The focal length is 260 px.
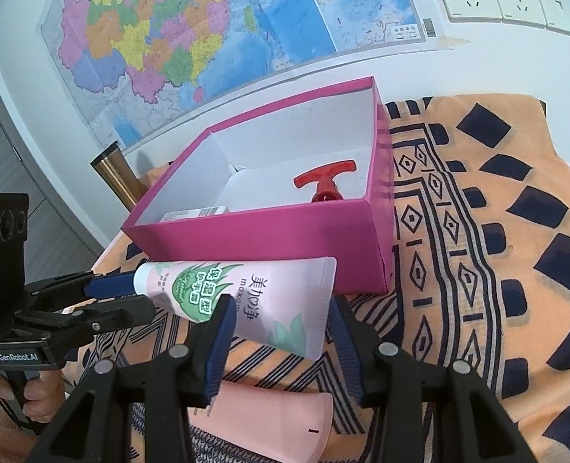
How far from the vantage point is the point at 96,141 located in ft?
2.142

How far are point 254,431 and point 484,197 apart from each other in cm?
30.2

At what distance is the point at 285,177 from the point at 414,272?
0.245m

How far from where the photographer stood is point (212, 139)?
42.0cm

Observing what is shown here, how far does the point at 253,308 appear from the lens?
0.128 meters

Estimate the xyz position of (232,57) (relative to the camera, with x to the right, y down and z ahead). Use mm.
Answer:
(-86, -291, 356)

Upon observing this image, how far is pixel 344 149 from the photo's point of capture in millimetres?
369

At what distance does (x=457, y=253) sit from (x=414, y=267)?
1.71 inches

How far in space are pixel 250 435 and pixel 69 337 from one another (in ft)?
0.435

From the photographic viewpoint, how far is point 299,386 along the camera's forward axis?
17.0 centimetres

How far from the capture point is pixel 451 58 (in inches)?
9.38

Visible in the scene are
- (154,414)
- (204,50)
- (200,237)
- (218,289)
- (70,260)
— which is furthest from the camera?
(70,260)

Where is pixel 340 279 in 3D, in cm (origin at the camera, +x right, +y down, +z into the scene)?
(4.4, 3.8, 19.9)

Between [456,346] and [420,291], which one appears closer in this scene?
[456,346]

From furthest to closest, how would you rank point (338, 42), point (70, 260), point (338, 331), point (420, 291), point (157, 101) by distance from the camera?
1. point (70, 260)
2. point (157, 101)
3. point (338, 42)
4. point (420, 291)
5. point (338, 331)

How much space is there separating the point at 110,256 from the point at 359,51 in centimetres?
62.2

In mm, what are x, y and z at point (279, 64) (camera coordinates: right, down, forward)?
(-7, -261, 343)

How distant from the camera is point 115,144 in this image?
1.614 ft

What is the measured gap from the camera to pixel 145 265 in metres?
0.179

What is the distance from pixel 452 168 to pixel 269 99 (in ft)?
0.995

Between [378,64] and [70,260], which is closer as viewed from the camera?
[378,64]

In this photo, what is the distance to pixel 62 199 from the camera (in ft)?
3.440

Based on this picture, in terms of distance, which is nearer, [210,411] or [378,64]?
[210,411]
